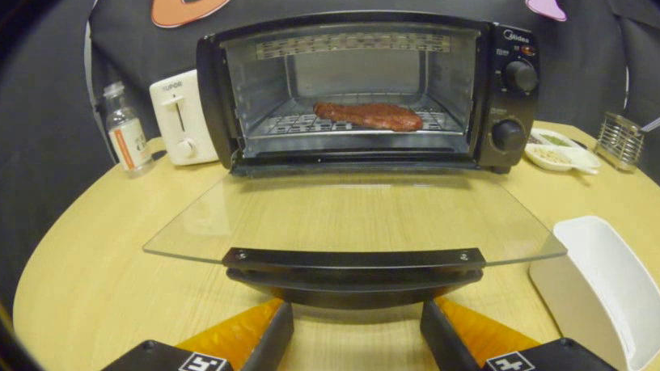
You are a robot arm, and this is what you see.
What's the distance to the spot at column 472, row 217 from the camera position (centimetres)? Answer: Around 21.5 centimetres.
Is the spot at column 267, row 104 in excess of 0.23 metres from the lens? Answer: Yep
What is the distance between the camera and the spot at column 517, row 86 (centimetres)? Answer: Estimated at 18.3 centimetres.
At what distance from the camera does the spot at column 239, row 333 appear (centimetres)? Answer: 9.6 centimetres.
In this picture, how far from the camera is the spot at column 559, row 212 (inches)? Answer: It's roughly 7.8 inches from the lens.
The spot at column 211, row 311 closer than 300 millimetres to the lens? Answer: Yep
